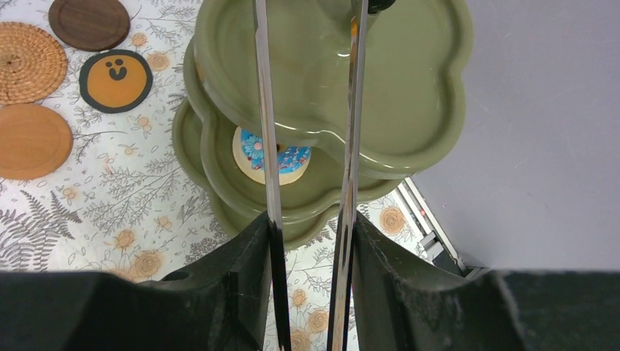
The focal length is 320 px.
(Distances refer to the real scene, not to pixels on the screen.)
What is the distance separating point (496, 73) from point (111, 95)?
456mm

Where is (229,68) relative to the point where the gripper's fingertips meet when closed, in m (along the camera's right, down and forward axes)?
(-0.046, -0.080, 0.026)

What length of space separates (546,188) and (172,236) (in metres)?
0.441

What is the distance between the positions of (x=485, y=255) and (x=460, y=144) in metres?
0.192

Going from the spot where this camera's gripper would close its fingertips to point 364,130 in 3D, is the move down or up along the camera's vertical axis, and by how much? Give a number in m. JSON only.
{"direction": "up", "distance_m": 0.048}

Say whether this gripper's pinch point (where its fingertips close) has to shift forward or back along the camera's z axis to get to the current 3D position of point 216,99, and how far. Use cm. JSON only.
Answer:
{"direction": "forward", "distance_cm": 2.6}

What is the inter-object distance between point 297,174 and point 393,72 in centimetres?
11.6

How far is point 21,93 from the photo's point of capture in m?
0.365

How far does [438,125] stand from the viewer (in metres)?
0.213

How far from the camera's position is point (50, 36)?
0.389 meters

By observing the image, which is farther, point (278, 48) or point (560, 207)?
point (560, 207)

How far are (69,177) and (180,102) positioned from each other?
0.513ft

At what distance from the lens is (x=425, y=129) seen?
21.0cm

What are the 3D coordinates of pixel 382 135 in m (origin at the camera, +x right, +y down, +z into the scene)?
(0.043, -0.027, 0.197)

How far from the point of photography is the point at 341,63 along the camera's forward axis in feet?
0.668

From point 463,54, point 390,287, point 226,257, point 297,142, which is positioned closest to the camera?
point 390,287

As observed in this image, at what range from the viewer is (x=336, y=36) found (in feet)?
0.682

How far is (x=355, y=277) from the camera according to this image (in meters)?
0.114

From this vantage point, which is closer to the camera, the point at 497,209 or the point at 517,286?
the point at 517,286

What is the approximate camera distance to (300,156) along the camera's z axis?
27.1cm

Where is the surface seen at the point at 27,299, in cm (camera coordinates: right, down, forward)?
(-2.9, 1.2, 3.2)

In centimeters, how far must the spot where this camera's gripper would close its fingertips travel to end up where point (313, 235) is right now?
27.1

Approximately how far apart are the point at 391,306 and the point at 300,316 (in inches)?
14.63

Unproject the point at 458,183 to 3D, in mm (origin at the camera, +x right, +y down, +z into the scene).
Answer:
(215, 7, 468)

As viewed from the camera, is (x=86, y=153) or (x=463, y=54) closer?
(x=463, y=54)

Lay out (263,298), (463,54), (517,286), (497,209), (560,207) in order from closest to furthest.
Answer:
(517,286) < (263,298) < (463,54) < (560,207) < (497,209)

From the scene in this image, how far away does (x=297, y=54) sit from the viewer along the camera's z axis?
0.195 meters
